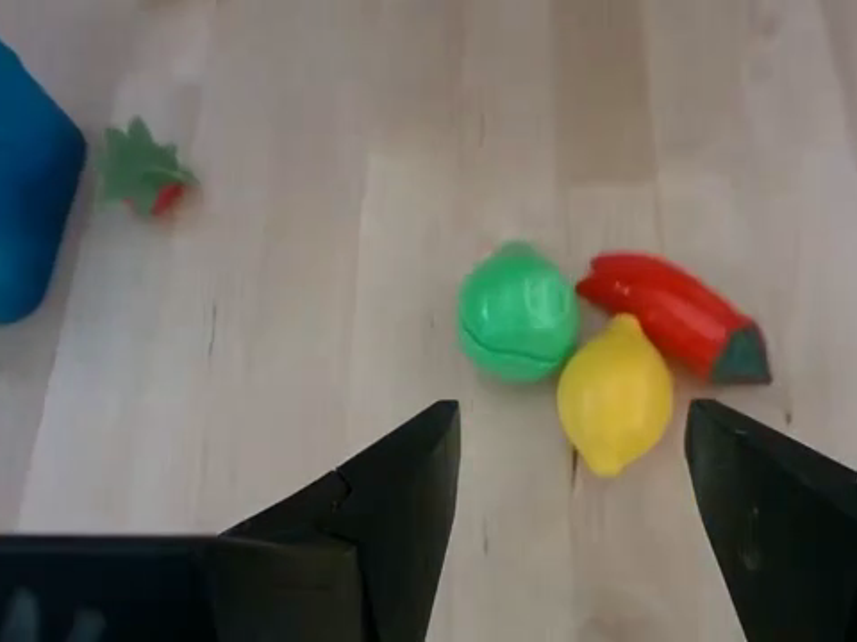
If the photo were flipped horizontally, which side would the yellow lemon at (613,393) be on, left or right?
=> Left.
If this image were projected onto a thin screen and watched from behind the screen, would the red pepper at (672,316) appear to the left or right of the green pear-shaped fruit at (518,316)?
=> Left.
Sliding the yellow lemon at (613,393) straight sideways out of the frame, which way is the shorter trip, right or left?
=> Right.
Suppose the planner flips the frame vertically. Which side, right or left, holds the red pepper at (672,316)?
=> Right.
